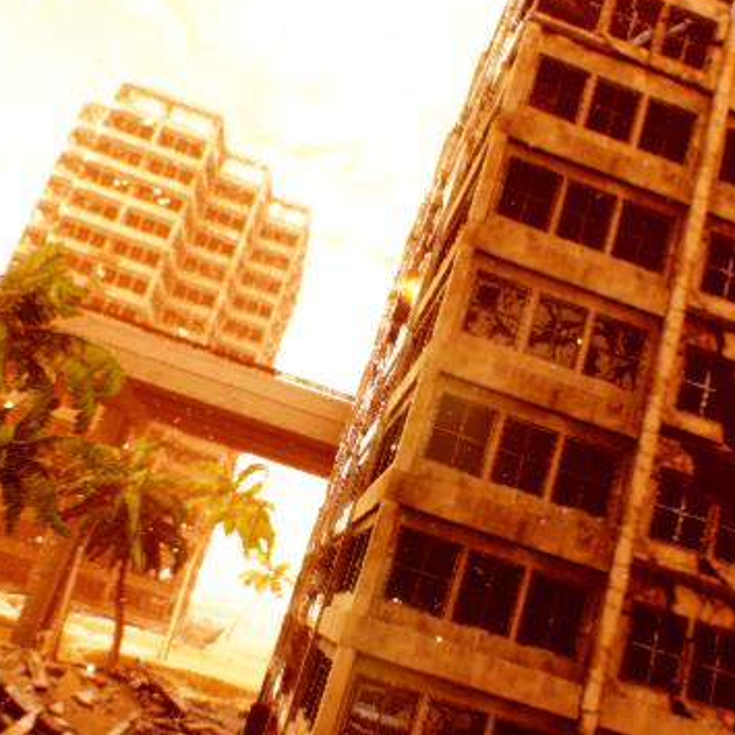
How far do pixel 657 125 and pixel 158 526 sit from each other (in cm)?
2847

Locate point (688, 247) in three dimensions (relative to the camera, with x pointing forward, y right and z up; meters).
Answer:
(16.19, 7.43, 2.65)

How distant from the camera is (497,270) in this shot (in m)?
15.4

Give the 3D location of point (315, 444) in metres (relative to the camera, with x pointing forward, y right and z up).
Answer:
(43.06, -3.43, -5.21)

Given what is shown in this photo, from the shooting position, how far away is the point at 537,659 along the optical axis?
1266 centimetres

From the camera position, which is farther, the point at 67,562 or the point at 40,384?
the point at 67,562

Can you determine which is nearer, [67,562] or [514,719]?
[514,719]

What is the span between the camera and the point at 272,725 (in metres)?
20.0

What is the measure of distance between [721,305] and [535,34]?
7.90m

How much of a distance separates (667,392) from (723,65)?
8799mm

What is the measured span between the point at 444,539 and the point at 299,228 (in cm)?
6776

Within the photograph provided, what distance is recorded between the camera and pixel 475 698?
12.2m

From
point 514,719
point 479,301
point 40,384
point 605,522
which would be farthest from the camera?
point 479,301

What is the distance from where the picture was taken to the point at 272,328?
251ft

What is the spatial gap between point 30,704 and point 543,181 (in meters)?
20.0

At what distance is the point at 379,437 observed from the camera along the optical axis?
61.2 feet

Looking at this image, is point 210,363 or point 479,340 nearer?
point 479,340

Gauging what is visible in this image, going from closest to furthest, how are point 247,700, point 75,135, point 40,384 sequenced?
point 40,384
point 247,700
point 75,135

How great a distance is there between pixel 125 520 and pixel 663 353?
29.4 metres

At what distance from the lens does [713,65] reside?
59.7ft

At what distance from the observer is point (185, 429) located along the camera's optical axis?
51.3 metres

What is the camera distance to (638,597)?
1340 centimetres

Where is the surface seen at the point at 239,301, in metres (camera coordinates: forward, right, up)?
(76.81, -14.64, 7.00)
